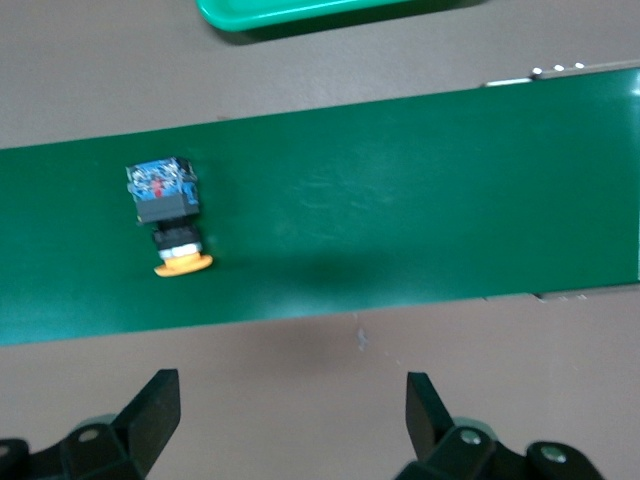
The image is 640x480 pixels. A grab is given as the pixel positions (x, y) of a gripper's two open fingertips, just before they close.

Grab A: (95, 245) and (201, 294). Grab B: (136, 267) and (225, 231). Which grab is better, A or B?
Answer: B

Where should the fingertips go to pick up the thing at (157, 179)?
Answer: [[136, 222], [214, 204]]

